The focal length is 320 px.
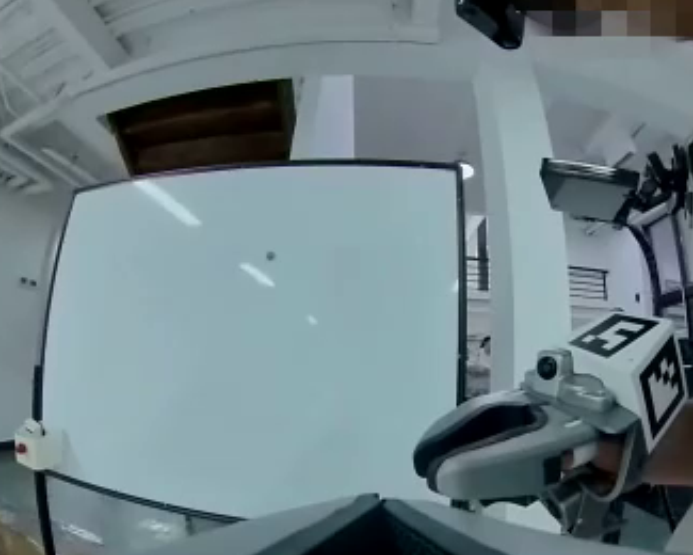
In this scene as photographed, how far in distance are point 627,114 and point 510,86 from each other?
85.7 cm

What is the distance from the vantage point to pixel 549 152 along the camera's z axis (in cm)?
111.2

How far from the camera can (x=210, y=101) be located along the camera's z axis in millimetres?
1935

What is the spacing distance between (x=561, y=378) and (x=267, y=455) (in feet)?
2.090

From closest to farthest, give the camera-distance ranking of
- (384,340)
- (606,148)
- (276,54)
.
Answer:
(384,340) → (276,54) → (606,148)

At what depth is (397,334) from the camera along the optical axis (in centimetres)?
68.6

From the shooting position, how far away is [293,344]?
70.4 cm

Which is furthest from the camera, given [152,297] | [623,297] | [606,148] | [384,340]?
[623,297]

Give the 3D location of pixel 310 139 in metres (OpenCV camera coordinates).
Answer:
(-0.171, -0.643, 1.497)

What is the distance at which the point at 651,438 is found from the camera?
14.9 centimetres

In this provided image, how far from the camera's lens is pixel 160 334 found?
75.0cm

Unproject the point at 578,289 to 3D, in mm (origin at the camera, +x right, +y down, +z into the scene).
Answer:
(4233, 61, 5083)

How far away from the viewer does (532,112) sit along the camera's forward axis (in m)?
1.181

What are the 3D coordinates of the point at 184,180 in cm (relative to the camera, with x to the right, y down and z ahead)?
(-45.0, -28.1, 87.0)

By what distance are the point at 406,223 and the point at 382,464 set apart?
0.552 metres

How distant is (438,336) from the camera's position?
67.5cm

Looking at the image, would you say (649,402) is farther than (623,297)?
No

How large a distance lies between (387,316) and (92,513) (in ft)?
7.597

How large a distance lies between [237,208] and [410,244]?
441 mm

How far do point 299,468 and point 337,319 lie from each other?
1.130ft

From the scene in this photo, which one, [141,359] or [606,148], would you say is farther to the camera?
[606,148]

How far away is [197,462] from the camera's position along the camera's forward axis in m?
0.648

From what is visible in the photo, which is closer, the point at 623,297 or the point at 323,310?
the point at 323,310
